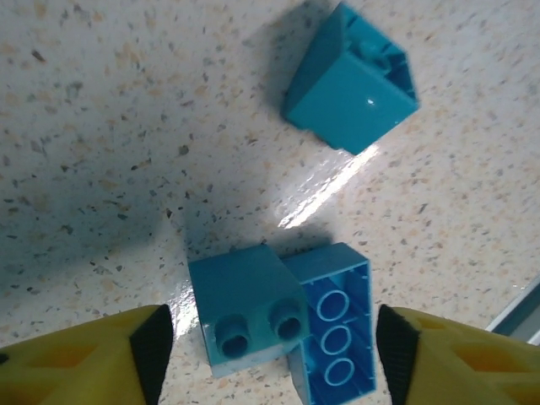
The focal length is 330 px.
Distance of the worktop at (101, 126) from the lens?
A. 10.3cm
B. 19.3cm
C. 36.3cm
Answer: A.
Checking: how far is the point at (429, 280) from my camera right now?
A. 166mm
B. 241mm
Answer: A.
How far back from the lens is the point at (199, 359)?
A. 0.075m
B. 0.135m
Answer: B.
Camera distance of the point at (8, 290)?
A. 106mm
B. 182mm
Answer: A.
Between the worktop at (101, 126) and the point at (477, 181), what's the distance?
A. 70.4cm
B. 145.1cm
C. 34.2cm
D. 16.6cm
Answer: D.
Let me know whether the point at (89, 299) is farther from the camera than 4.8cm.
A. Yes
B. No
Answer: A.
